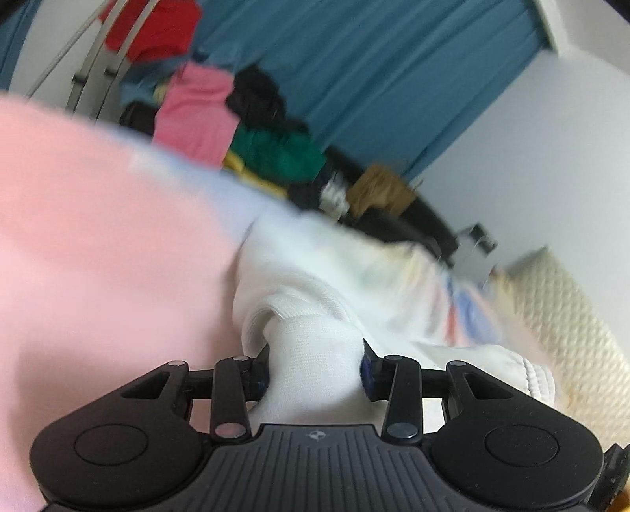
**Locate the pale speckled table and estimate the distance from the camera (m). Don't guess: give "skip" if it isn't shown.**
skip

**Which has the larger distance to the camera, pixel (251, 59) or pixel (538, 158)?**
pixel (538, 158)

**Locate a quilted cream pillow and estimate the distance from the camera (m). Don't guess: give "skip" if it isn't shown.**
(559, 311), 1.07 metres

